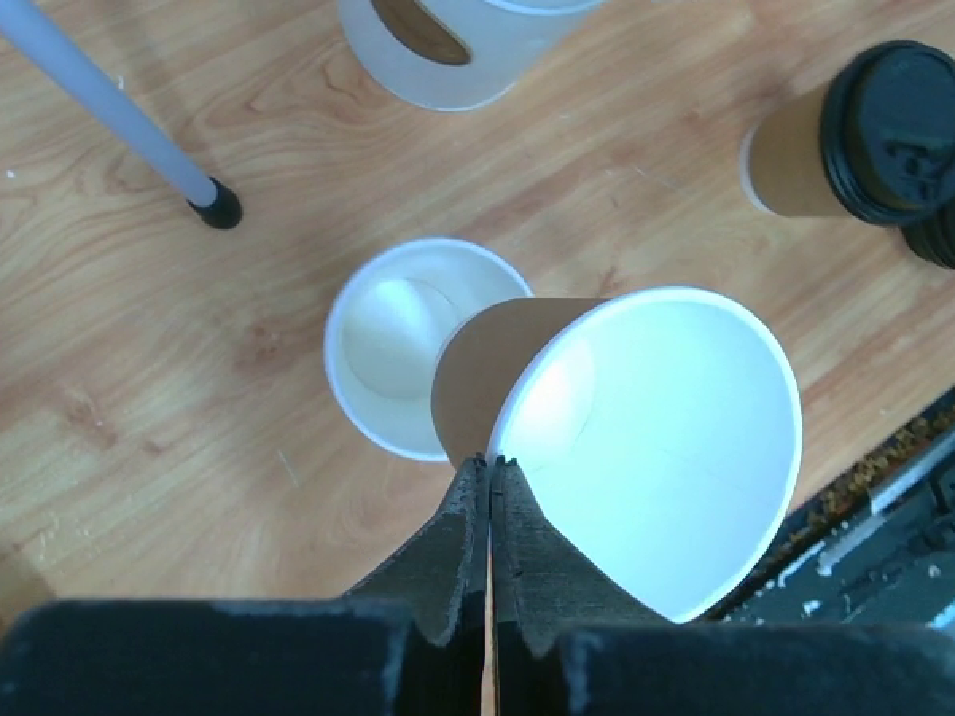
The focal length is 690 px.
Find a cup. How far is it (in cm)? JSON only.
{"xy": [863, 151], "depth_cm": 32.7}
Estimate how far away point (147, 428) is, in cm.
33.9
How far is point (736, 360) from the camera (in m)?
0.18
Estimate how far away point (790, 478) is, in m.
0.18
